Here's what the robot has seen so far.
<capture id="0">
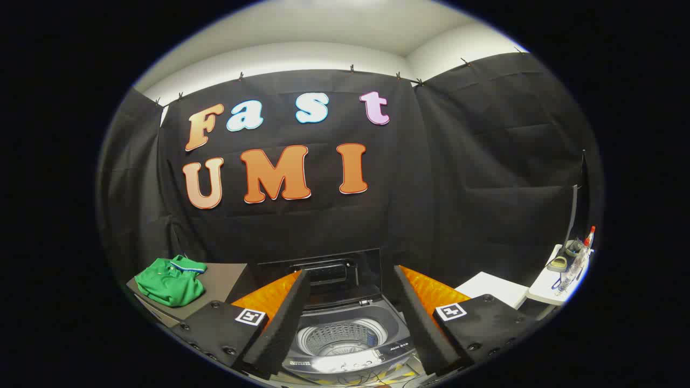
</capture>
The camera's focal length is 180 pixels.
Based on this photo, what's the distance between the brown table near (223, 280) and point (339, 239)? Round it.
About 29 inches.
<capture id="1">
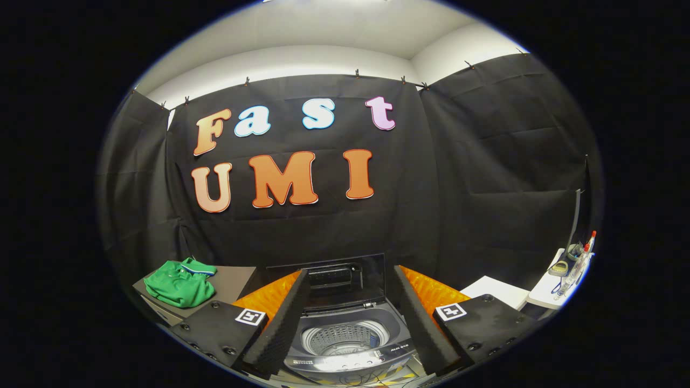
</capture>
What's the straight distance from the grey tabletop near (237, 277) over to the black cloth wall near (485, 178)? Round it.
About 50 inches.
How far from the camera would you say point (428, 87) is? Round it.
About 42 inches.
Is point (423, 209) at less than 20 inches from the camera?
No.
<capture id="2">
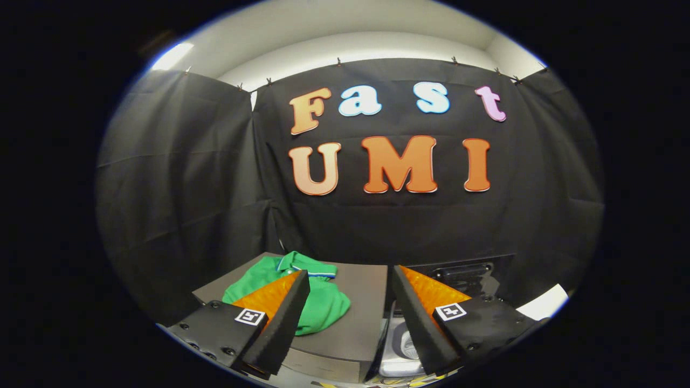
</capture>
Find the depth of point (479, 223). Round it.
About 31 inches.
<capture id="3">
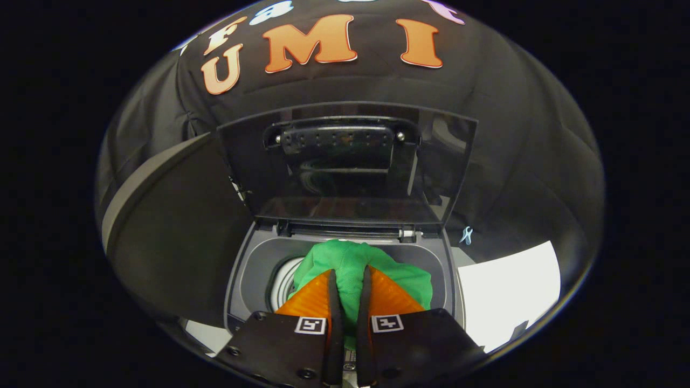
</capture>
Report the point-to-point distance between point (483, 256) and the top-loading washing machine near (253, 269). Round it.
About 55 inches.
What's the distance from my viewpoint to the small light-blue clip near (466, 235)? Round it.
About 39 inches.
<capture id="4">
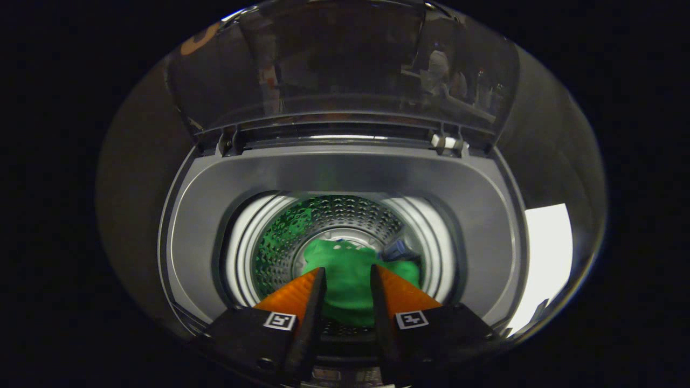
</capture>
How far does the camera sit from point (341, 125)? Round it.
About 5 inches.
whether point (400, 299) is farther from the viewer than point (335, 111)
No.
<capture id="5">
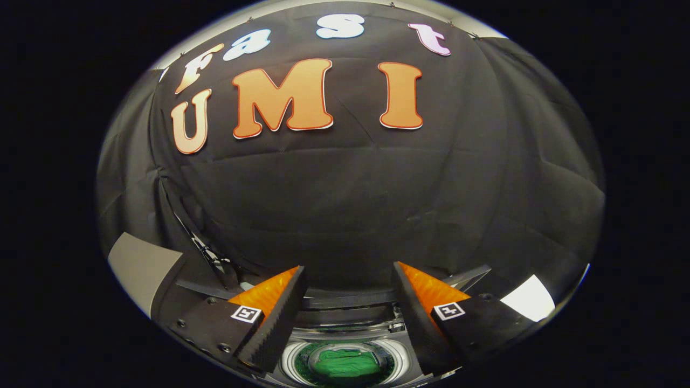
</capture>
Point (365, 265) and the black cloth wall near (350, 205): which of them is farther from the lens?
Point (365, 265).
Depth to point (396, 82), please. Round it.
About 19 inches.
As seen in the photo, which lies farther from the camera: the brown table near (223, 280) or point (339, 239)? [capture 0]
Point (339, 239).
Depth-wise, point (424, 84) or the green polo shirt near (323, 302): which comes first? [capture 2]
The green polo shirt near (323, 302).
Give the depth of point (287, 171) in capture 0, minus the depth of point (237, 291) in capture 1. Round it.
24 inches.
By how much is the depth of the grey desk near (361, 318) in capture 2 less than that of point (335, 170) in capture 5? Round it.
16 inches.
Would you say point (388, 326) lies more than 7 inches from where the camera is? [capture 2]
Yes.
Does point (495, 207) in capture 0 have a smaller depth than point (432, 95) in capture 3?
No.
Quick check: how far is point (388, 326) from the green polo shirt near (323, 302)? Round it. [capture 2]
About 13 inches.
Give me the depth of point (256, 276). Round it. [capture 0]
About 17 inches.
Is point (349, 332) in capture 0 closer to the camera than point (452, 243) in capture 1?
Yes.
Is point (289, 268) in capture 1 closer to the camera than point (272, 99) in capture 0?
Yes.
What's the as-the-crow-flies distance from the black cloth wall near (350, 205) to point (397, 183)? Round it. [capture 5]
About 8 inches.
